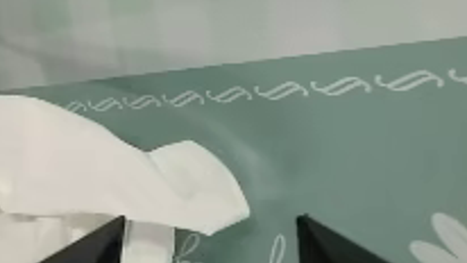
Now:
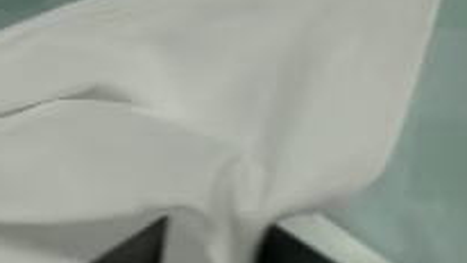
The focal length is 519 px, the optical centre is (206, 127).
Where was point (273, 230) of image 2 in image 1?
on the gripper
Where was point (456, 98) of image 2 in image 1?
out of view
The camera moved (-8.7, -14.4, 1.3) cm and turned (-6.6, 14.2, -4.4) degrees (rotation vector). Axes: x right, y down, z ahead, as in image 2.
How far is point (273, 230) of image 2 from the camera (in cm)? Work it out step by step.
In image 1: it moves with the camera, so can't triangulate
Estimated depth ≈ 17.8 cm
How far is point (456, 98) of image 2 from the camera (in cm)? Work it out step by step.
In image 1: out of view, so can't triangulate
Estimated depth ≈ 23.5 cm
